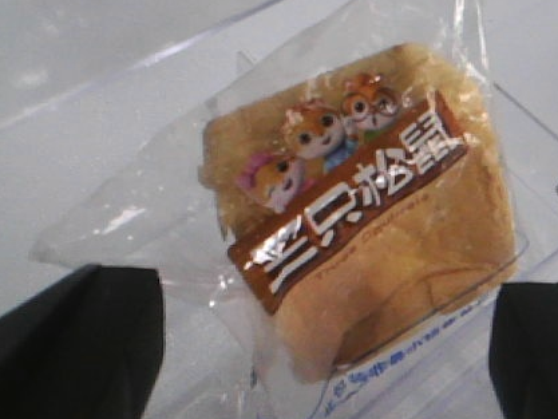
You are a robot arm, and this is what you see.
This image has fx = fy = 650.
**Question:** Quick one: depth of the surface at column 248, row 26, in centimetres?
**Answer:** Roughly 41.7 cm.

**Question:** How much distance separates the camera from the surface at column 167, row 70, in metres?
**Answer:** Roughly 0.399 m.

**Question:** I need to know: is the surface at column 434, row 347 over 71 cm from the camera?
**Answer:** No.

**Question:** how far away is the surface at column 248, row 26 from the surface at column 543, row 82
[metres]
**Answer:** Roughly 0.190 m.

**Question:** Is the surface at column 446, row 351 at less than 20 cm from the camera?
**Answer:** No.

